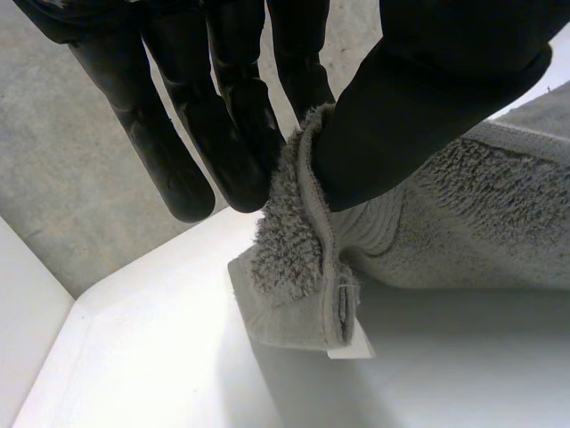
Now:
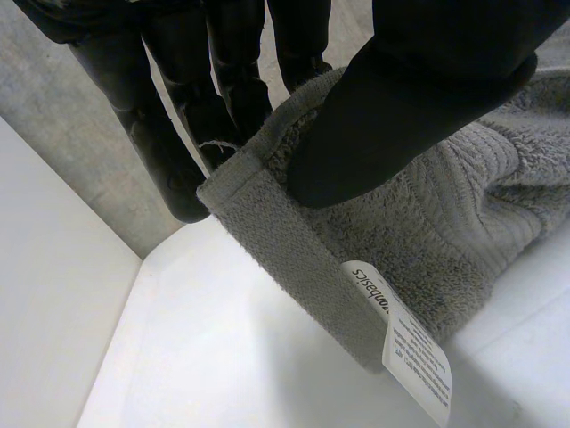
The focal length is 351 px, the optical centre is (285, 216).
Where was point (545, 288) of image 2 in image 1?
[386, 367]
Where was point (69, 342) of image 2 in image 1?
out of view
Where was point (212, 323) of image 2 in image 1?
[140, 374]
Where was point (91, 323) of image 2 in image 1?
[13, 368]
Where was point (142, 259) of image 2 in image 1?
[74, 298]
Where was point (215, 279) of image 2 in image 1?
[148, 330]
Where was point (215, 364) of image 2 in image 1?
[139, 415]
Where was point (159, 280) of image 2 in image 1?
[91, 324]
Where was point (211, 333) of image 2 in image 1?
[138, 384]
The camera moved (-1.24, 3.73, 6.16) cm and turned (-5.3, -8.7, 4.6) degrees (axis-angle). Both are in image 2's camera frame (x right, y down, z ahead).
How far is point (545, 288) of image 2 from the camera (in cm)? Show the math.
Match in image 1: (386, 367)
Lens distortion: small
Corrected for the turn = (386, 367) rotated by (5.3, 8.7, -4.6) degrees = (453, 327)
Parallax in x = 453 - 545 = -92 px
Pixels from centre = 453 - 285 = 168 px
Depth = (focal length * move right - pixels from centre * move ahead) / parallax = (351 * (-1.24) - 168 * 6.16) / (-92) = (-435.24 - 1034.88) / (-92) = -1470.12 / (-92) = 16.0 cm
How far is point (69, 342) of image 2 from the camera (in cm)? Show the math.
Match in image 1: out of view, so can't triangulate
Estimated depth ~ 38.8 cm
